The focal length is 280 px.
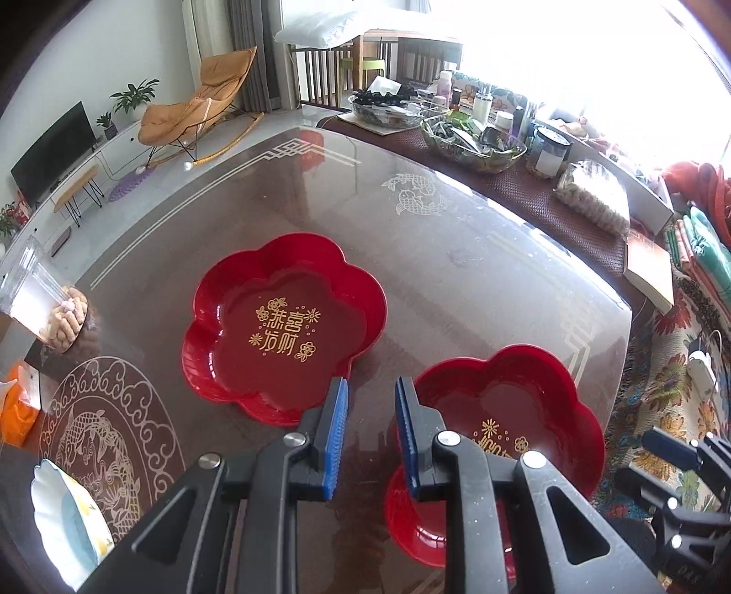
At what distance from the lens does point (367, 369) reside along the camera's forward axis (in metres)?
0.239

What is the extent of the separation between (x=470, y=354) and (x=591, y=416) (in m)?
0.127

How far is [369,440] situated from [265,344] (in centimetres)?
12.3

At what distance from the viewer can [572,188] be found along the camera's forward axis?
451 mm

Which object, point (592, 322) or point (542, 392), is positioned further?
point (592, 322)

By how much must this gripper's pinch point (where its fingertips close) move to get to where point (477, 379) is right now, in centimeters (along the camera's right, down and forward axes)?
(8.2, 1.5, 6.8)

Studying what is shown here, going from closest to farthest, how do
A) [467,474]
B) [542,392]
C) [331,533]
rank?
[467,474], [331,533], [542,392]

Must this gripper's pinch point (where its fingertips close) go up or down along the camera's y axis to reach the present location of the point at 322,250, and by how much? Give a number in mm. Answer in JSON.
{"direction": "up", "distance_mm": 96}

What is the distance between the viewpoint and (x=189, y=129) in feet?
3.650

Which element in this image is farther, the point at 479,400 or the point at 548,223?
the point at 548,223

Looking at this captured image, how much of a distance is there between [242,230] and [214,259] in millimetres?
55

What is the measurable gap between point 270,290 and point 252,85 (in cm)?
240.7

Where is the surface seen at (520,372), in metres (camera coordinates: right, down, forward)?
(0.123, 0.047, 0.201)

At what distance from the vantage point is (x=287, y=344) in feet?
0.795

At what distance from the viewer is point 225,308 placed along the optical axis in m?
0.253

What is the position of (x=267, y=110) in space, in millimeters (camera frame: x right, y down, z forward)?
(-840, -1678, 1758)

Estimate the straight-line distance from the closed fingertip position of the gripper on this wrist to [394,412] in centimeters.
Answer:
10.1

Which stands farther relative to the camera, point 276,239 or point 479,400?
point 276,239

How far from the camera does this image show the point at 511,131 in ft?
1.909

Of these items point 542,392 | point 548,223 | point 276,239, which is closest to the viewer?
point 542,392

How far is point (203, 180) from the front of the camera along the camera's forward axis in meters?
0.404

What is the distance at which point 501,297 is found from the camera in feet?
0.908

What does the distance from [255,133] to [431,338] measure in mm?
2033

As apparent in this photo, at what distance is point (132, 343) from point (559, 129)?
100.0cm

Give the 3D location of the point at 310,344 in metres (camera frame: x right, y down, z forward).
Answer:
(-0.051, 0.027, 0.242)

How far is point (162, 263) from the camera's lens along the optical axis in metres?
0.303

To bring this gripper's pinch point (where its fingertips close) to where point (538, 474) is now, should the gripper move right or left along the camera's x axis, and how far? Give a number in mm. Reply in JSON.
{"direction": "right", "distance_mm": 45}
